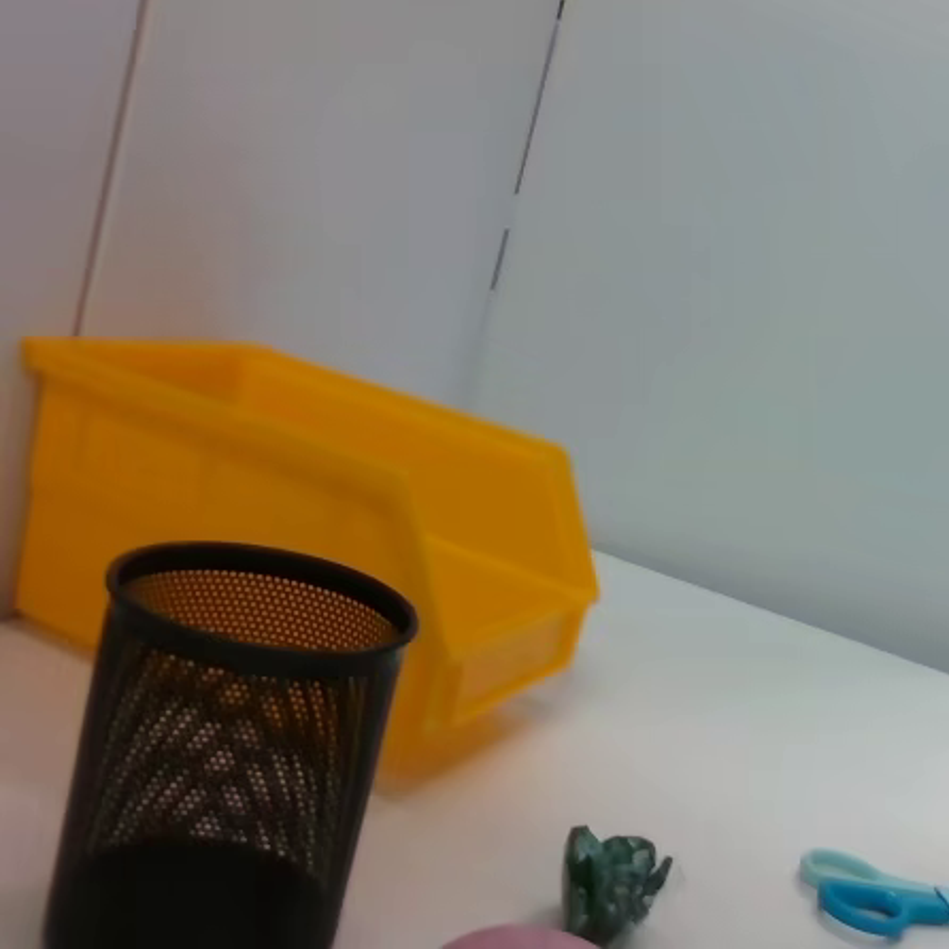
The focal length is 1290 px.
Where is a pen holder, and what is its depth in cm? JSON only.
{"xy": [224, 745], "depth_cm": 32.6}
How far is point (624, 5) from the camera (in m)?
0.901
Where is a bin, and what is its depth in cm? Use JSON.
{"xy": [322, 505], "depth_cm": 48.6}
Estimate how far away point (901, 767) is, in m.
0.655
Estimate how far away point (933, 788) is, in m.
0.637
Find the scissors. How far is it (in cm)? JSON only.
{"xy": [937, 909], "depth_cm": 49.9}
